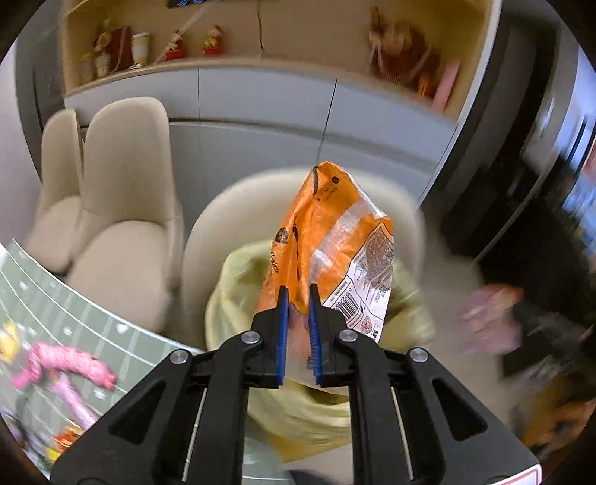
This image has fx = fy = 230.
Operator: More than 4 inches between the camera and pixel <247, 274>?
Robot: yes
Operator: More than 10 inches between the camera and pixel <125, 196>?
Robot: yes
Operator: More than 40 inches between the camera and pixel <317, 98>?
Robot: no
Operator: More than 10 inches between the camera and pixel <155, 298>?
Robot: yes
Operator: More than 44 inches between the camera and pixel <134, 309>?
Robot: no
